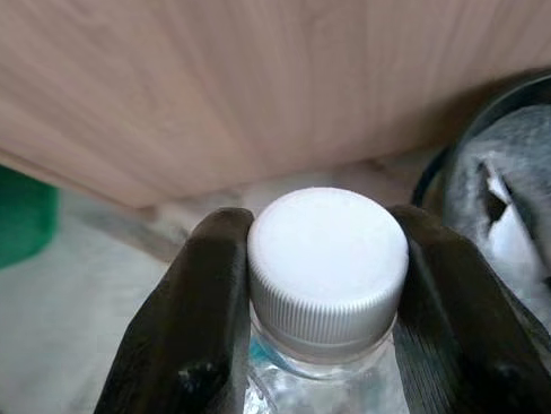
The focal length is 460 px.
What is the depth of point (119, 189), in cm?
63.3
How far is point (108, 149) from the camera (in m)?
0.494
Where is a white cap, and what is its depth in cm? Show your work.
Position in the image: (326, 249)
Edges: (328, 188), (328, 360)
Span in the image = 360 − 188 = 172 px
Physical span ≈ 3.3 cm
Distance = focal length × physical span ÷ span in the image = 460 × 3.3 ÷ 172 = 8.8 cm
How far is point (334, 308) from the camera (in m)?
0.074
